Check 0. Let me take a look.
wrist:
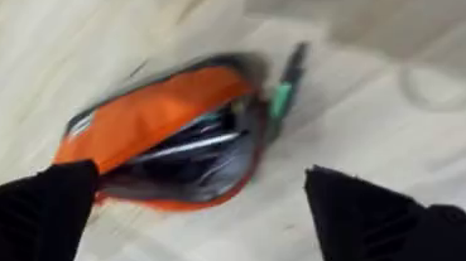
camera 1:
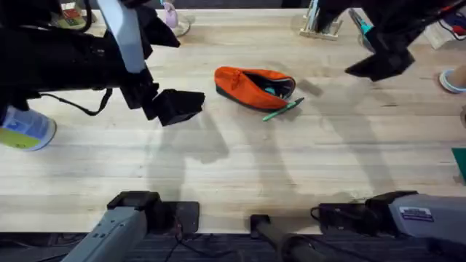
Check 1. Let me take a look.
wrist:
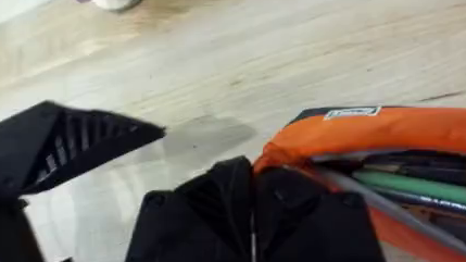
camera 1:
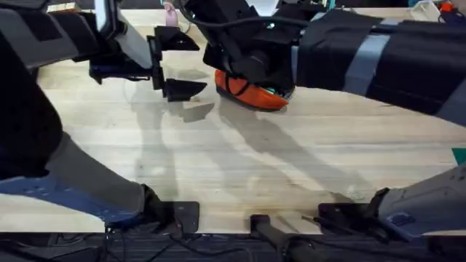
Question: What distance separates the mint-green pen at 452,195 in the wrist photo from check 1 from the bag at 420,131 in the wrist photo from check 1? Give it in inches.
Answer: 2.3 inches

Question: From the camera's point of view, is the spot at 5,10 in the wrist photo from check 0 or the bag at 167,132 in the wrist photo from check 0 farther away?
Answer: the spot at 5,10 in the wrist photo from check 0

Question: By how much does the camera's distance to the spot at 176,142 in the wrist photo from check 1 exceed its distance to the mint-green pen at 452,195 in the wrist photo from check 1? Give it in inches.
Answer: 5.9 inches

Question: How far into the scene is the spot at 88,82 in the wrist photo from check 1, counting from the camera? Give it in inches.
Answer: 18.3 inches

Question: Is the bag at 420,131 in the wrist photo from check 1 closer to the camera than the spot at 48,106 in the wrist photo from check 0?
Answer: yes

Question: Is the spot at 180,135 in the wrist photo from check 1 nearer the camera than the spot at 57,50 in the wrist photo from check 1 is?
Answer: yes

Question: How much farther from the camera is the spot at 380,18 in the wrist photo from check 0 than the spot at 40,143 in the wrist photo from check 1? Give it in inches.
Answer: 4.6 inches

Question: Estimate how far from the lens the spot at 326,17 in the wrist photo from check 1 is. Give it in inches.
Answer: 13.5 inches

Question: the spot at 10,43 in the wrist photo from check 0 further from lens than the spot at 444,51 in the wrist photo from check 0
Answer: yes

